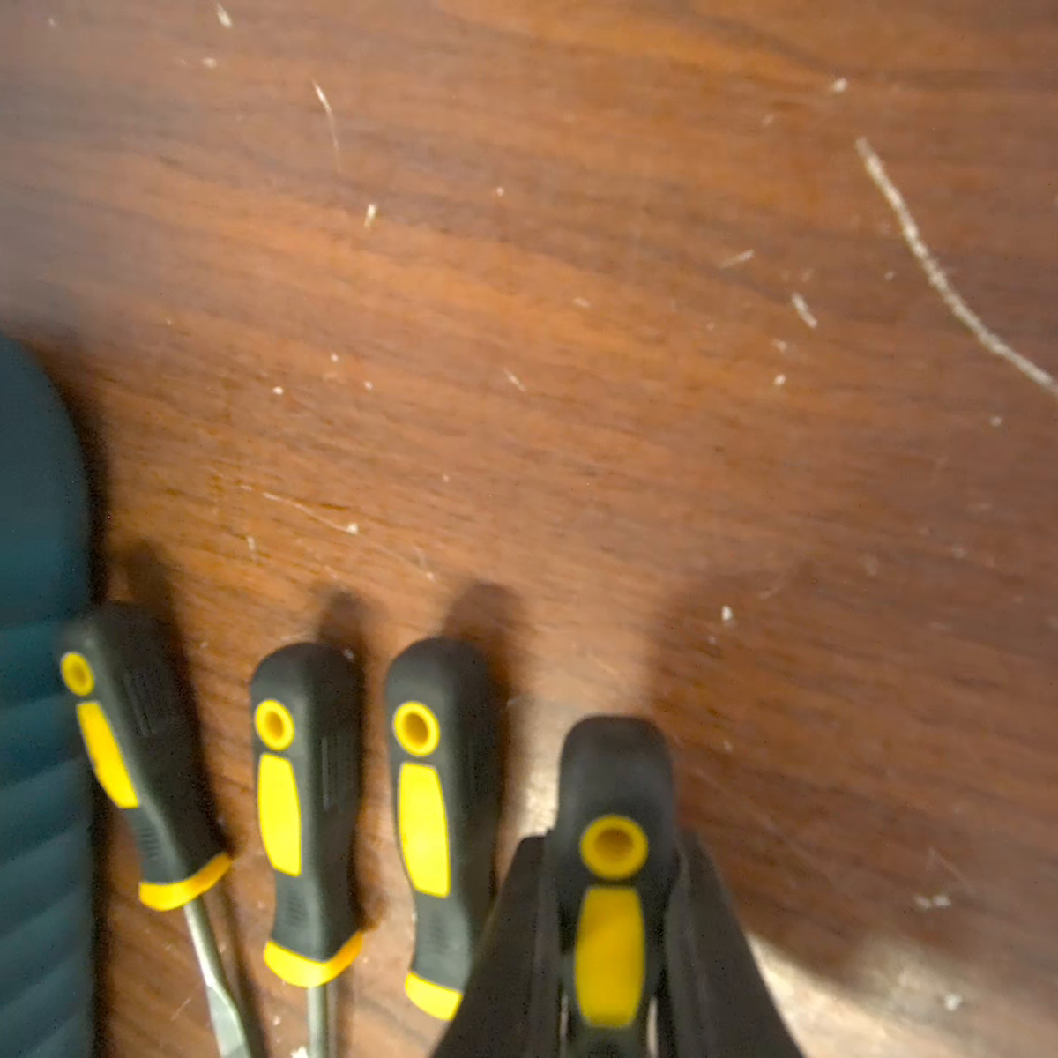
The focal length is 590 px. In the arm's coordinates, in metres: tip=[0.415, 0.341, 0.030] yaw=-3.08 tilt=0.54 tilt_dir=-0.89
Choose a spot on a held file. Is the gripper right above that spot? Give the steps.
Held file: at (613, 786)
Going straight down, the gripper lands at: (610, 876)
Gap right in the image ≈ 0.006 m
Gap up in the image ≈ 0.024 m
Image right, in the arm's axes = (cos(yaw), sin(yaw)) = (cos(-3.08), sin(-3.08)) = (-0.998, -0.062)
Image up, in the arm's axes = (-sin(yaw), cos(yaw)) = (0.062, -0.998)
Move = gap right × image right + gap up × image up = 0.006 × (-0.998, -0.062) + 0.024 × (0.062, -0.998) = (-0.005, -0.024) m
New position = tip + move = (0.415, 0.341) + (-0.005, -0.024) = (0.410, 0.317) m
Length of the move = √((-0.005)² + (-0.024)²) = 0.025 m
Lined up (within 0.02 m)? 0.025 ≥ 0.02, so no
